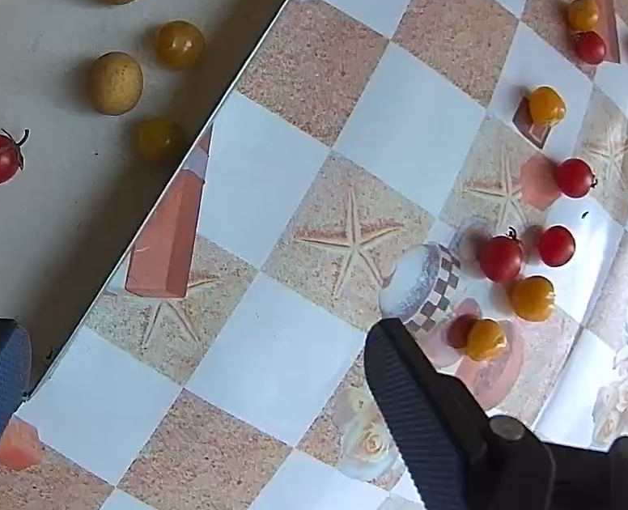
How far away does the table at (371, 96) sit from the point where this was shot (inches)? It's roughly 9.4 inches from the lens.
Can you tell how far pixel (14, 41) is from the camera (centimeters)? 19.4 centimeters from the camera.
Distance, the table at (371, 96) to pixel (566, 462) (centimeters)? Roughly 19.8 centimeters.
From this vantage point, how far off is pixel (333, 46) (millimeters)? About 234 millimeters.
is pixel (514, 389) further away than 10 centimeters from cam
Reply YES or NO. YES
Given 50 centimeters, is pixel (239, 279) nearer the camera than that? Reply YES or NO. YES
